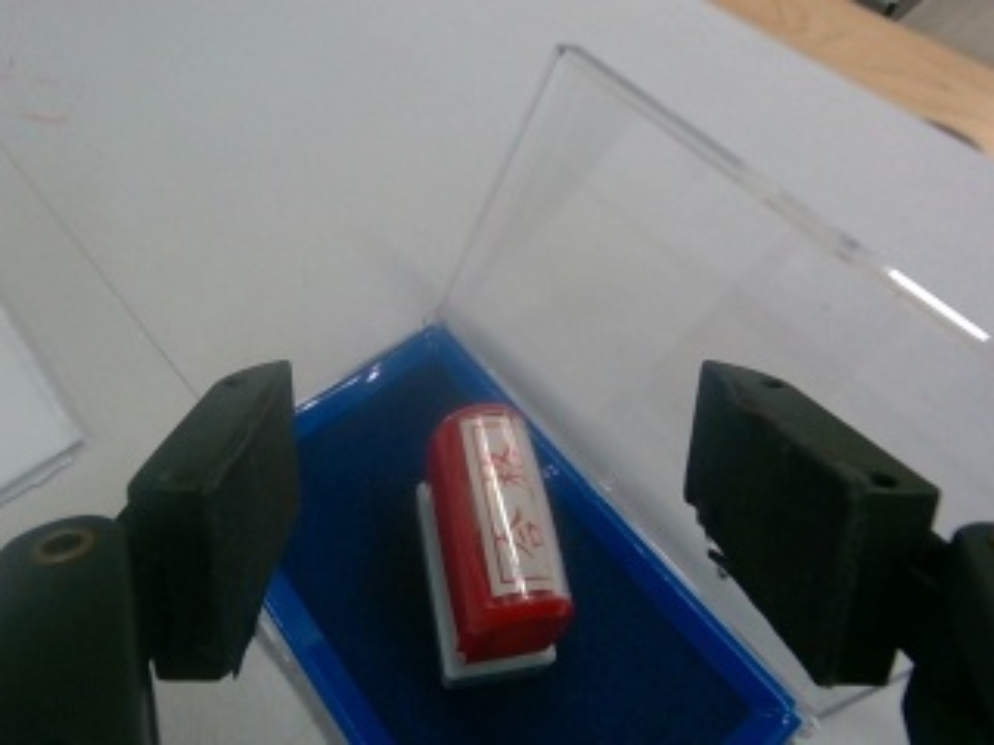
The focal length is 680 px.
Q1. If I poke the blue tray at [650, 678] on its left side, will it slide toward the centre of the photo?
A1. no

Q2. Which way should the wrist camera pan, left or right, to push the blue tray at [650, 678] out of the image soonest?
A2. left

